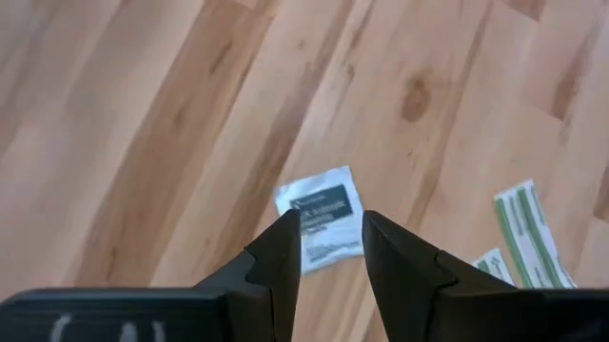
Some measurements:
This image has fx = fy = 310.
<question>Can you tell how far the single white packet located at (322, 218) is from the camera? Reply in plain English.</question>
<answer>19.5 centimetres, roughly.</answer>
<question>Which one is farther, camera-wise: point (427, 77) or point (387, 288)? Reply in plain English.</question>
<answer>It would be point (427, 77).</answer>
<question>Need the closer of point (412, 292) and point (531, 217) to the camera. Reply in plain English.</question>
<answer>Point (412, 292), by the look of it.</answer>
